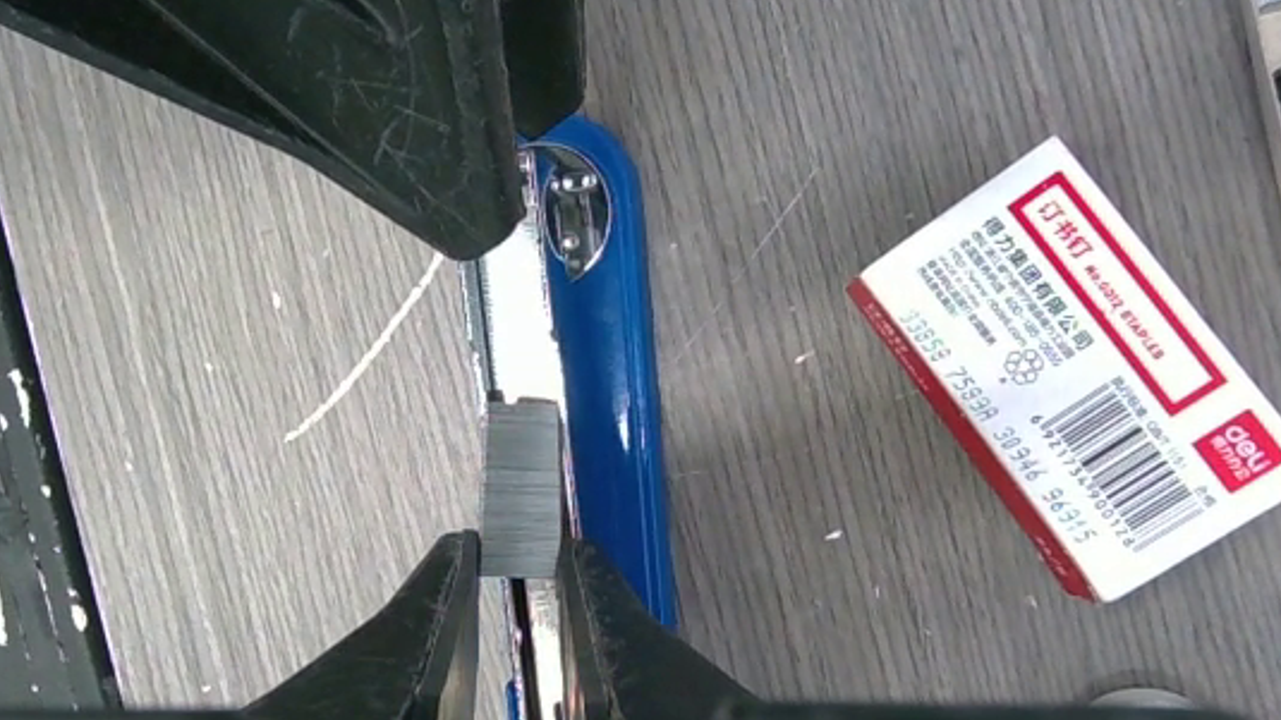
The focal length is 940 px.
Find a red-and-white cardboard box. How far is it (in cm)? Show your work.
Pixel: (1128, 443)
Edges: (956, 206), (1205, 545)
Span in the image = √((1205 - 956)² + (545 - 206)²) = 421 px
Actual span ≈ 6.7 cm
Depth = focal length × actual span / span in the image = 940 × 6.7 / 421 = 15.0 cm
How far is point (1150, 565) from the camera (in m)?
0.15
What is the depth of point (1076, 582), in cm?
15.8
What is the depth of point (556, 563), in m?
0.14
